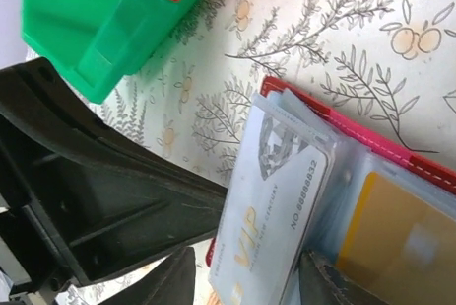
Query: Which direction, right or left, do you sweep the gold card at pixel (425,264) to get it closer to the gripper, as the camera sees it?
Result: Left.
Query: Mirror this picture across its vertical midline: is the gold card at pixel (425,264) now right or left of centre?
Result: Left.
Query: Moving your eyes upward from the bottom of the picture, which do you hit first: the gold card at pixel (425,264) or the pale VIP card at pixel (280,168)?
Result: The gold card.
